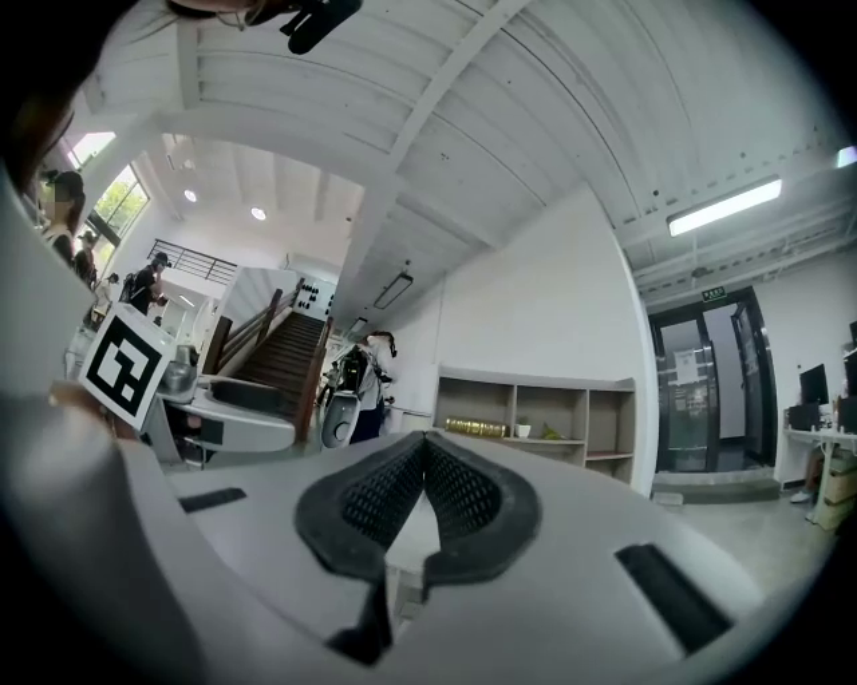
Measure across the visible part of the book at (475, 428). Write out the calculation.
Actual span ~ 22.5 cm
Endpoints: (444, 424), (506, 432)
Span in pixels = sqrt((506 - 444)**2 + (432 - 424)**2) = 63 px
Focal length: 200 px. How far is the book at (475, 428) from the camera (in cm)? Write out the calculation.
Depth = focal length * actual span / span in pixels = 200 * 22.5 / 63 = 71.4 cm
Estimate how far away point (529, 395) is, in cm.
82.5
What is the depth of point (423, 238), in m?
2.211
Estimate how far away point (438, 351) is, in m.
2.355
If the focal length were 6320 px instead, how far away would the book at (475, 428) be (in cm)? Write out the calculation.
Depth = focal length * actual span / span in pixels = 6320 * 22.5 / 63 = 2257.1 cm
